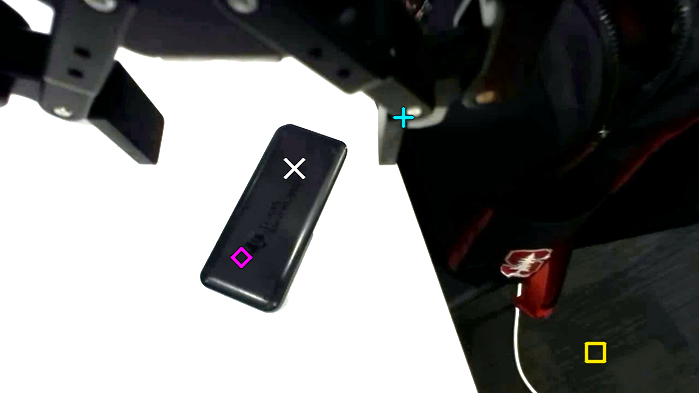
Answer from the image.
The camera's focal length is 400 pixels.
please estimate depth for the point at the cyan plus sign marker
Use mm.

118 mm

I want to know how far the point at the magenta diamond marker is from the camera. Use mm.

384 mm

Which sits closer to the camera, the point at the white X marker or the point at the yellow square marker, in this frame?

the point at the white X marker

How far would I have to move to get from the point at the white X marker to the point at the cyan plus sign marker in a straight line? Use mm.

311 mm

